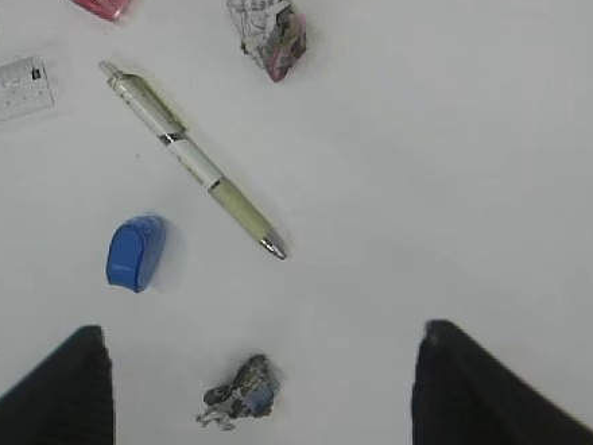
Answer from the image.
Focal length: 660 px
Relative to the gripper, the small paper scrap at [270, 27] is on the right.
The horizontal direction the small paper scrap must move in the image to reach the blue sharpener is left.
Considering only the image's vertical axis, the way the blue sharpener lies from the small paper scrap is down.
